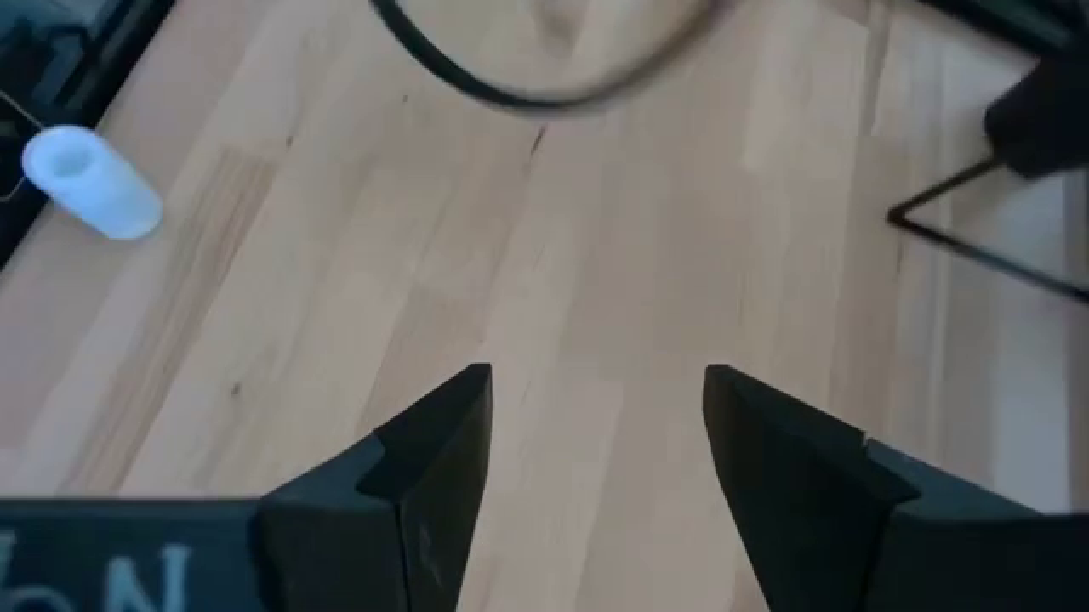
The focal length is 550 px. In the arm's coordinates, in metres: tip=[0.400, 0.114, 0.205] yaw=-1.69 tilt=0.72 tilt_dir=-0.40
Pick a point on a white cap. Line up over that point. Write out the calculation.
White cap: pixel (74, 167)
Spot straight below the gripper: (473, 454)
Offset right in the image ≈ -0.189 m
Offset up in the image ≈ 0.116 m
Image right, in the arm's axes = (cos(yaw), sin(yaw)) = (cos(-1.69), sin(-1.69)) = (-0.119, -0.993)
Image up, in the arm's axes = (-sin(yaw), cos(yaw)) = (0.993, -0.119)
Move = offset right × image right + offset up × image up = -0.189 × (-0.119, -0.993) + 0.116 × (0.993, -0.119) = (0.138, 0.174) m
Target = tip + move = (0.400, 0.114) + (0.138, 0.174) = (0.538, 0.288) m
Distance to move = √(0.138² + 0.174²) = 0.222 m
Lined up to begin with (within 0.02 m)? 0.222 ≥ 0.02, so no
